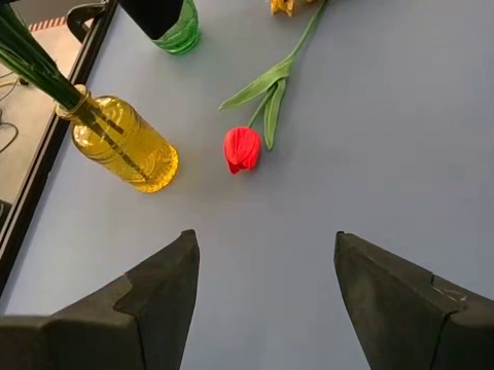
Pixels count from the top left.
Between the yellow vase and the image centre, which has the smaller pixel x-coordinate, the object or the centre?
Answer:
the object
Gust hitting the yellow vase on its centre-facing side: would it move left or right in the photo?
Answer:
left
